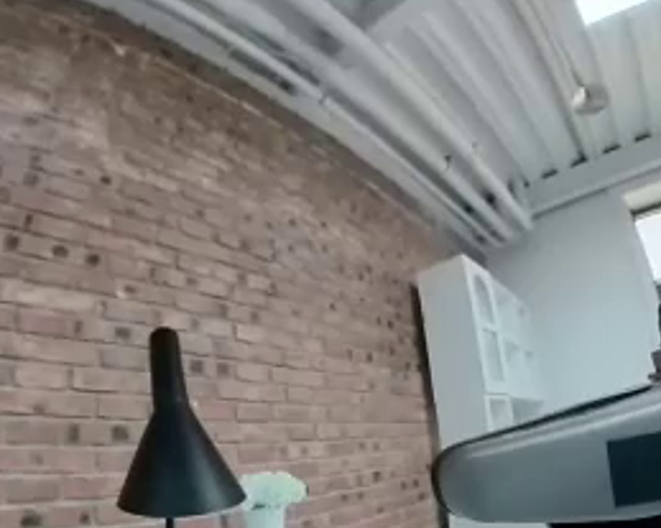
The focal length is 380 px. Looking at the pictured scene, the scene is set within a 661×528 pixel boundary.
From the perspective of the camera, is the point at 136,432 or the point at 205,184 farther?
the point at 205,184

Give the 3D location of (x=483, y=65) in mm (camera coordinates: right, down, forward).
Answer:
(810, -1147, 2097)

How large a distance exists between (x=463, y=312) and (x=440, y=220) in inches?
44.54

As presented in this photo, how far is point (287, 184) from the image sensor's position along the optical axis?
5.235ft

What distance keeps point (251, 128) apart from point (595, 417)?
1644 mm

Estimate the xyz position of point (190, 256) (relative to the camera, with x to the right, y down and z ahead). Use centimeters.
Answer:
(-40.3, -3.4, 112.1)

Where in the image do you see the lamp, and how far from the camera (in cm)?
[177,460], 35.0 cm

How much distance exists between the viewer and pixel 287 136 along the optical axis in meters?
1.740

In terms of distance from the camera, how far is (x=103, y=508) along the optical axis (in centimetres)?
64.9

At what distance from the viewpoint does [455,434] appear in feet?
4.946

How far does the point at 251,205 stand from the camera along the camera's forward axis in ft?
4.585

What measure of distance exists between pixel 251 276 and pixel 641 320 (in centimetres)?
249.9

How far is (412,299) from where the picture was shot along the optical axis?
197.7 cm

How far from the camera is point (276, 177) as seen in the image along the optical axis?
156.9cm

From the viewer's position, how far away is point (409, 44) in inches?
77.54

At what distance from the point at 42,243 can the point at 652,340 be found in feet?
10.047

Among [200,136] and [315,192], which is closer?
[200,136]

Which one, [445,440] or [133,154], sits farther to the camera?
[445,440]
